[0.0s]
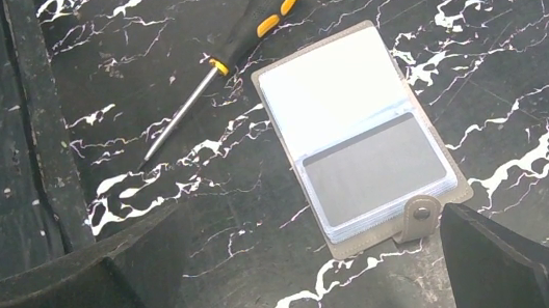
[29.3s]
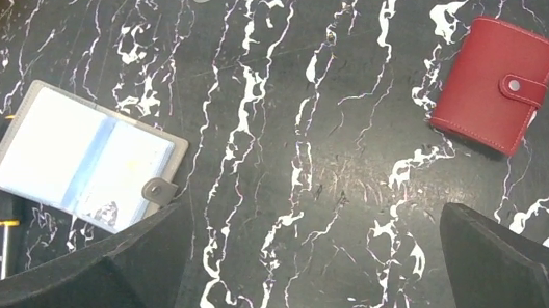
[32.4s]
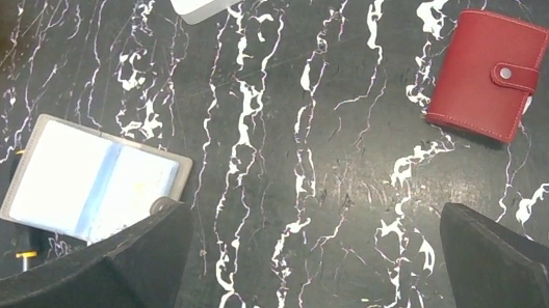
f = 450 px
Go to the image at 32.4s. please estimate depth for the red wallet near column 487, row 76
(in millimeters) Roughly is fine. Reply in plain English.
About 376 millimeters from the camera.
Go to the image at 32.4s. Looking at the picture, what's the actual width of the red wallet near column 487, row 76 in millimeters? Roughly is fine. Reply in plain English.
78 millimeters, roughly.
